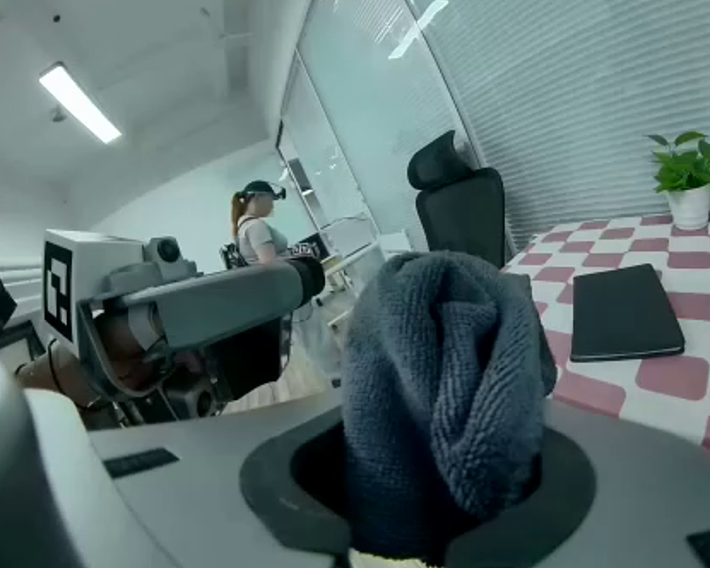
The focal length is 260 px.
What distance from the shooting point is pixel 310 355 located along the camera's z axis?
1.887 meters

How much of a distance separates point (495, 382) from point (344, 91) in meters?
1.742

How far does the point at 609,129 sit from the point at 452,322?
798 millimetres

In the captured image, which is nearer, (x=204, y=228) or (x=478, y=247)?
(x=478, y=247)

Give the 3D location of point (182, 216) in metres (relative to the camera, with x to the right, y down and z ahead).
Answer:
(-2.329, -0.817, 3.201)

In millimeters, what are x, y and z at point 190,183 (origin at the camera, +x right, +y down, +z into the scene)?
(-2261, -1253, 3178)

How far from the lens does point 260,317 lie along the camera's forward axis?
128mm

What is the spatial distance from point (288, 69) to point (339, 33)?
0.957m

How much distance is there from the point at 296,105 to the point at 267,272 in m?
2.569

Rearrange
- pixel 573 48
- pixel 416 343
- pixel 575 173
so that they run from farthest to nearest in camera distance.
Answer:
pixel 575 173 > pixel 573 48 > pixel 416 343

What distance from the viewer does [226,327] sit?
0.401ft

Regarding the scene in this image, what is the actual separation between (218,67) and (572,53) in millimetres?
3735

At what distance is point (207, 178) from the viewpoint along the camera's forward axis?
10.631 feet

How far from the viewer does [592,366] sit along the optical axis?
0.779 feet

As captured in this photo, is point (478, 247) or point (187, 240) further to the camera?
point (187, 240)

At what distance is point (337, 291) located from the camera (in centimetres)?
302.6

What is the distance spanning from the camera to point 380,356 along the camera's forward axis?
7.2cm

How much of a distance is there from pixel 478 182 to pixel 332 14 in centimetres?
131.5

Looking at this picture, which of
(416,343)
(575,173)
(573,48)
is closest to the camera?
(416,343)

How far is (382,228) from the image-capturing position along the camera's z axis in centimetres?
186.2

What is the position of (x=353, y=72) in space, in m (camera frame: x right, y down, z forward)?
(-0.065, -1.149, 1.162)

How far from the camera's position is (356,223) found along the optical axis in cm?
188.5

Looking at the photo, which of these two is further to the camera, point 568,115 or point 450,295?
point 568,115
